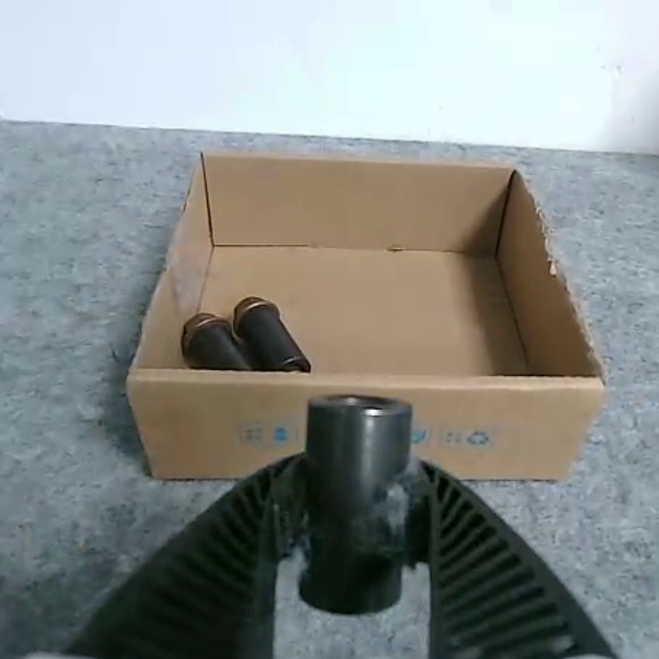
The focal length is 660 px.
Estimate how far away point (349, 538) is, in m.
0.11
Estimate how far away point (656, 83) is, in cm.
42.8
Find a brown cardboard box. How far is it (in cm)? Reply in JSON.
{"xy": [408, 273], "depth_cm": 33.1}
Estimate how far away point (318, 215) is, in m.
0.33
